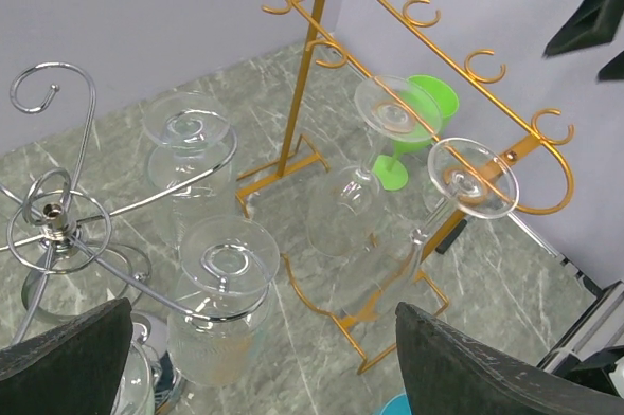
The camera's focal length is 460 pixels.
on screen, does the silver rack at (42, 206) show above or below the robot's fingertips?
Above

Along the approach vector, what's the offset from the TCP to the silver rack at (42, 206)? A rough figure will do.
10 cm

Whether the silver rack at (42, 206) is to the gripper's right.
Nope

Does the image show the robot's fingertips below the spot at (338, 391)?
Nope

